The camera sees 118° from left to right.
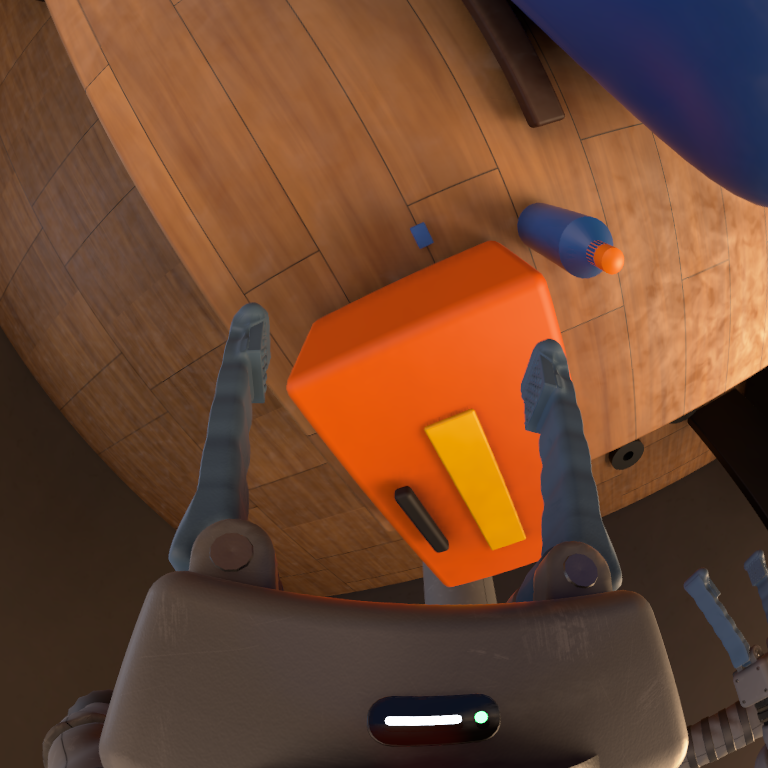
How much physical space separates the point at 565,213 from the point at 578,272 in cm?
5.3

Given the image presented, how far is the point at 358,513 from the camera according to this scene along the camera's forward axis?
168.4 cm

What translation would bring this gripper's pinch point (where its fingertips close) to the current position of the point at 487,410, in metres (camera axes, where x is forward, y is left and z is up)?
(0.119, -0.076, -0.039)

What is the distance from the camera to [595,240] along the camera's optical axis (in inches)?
9.20

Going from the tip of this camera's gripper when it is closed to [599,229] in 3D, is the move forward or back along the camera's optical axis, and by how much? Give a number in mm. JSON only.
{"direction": "forward", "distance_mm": 61}

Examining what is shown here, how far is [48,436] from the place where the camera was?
129.8 centimetres

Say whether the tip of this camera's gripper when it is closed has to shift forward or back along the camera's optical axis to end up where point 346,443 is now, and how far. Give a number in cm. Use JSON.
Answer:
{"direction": "forward", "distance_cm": 13.9}

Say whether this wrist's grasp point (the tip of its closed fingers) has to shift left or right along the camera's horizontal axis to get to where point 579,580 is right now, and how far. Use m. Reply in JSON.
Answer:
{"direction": "right", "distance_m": 0.035}

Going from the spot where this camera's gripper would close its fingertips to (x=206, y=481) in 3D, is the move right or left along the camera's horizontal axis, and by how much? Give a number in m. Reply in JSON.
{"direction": "left", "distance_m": 0.053}

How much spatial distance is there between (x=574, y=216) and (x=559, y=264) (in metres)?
0.04

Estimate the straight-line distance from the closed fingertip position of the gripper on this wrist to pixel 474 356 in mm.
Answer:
109

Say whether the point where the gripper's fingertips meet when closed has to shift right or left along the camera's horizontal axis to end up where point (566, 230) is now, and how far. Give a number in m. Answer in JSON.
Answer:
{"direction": "right", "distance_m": 0.132}

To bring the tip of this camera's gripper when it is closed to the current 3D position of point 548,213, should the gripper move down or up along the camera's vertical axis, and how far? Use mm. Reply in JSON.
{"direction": "up", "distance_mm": 133}

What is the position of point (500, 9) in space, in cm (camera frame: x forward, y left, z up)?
(19.7, -10.3, 33.0)

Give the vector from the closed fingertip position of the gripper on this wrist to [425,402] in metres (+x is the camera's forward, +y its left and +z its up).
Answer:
(0.115, -0.024, -0.032)

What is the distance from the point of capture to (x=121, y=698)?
0.03 metres

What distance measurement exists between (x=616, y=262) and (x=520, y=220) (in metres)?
0.14

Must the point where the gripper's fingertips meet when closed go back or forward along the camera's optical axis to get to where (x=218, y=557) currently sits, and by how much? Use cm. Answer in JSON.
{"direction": "back", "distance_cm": 11.2}

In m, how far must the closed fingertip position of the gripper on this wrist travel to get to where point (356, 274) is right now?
0.23

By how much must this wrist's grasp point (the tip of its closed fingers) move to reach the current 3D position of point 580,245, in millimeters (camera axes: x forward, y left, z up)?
(65, -140, 87)
